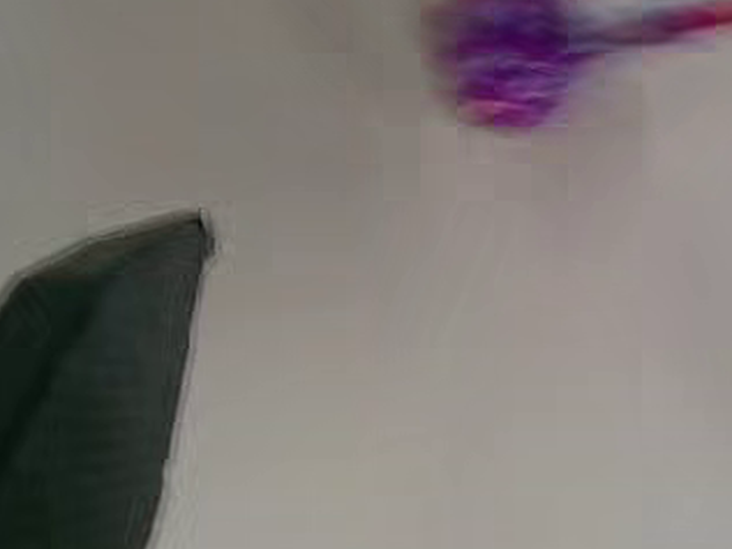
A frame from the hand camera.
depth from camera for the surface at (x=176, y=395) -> 99 mm.
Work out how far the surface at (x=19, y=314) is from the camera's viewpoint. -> Estimated at 76 mm.
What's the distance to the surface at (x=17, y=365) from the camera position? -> 70 mm, roughly.
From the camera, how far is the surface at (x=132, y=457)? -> 85 mm, roughly.
